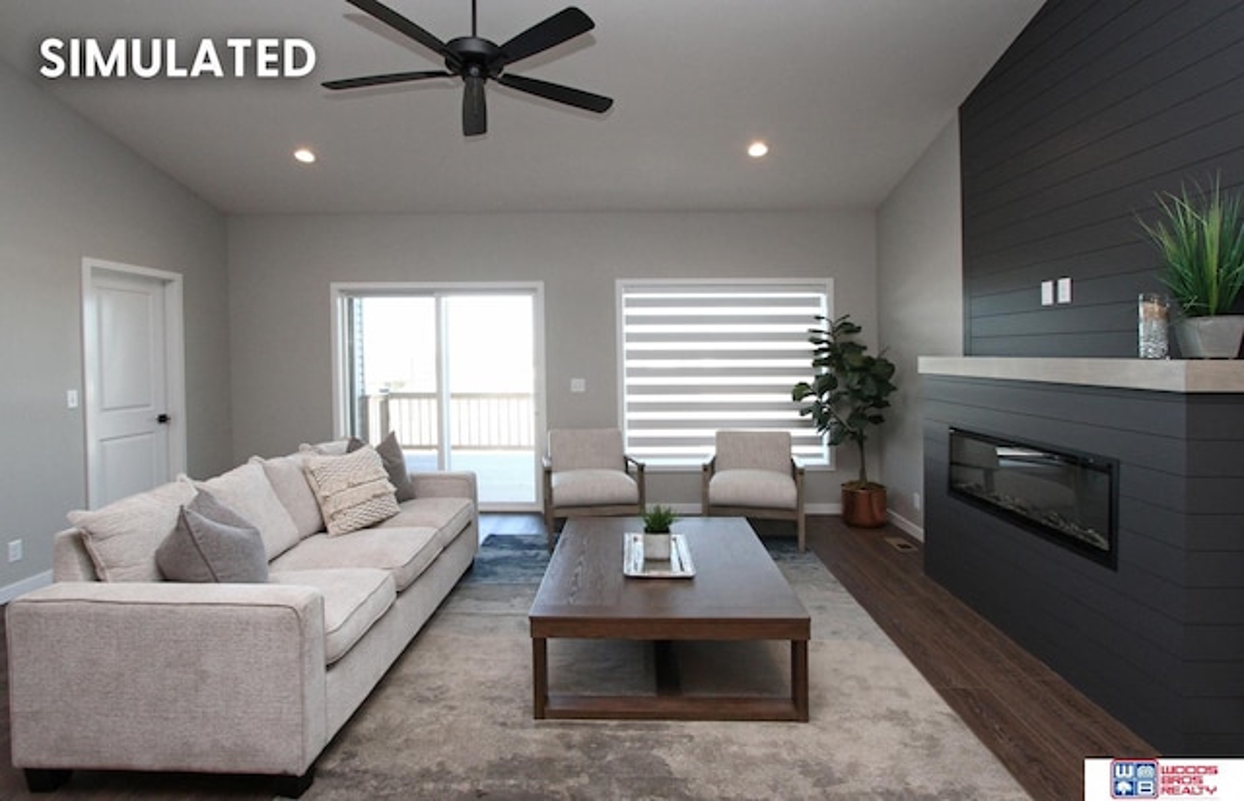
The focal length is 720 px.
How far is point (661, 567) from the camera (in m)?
3.22
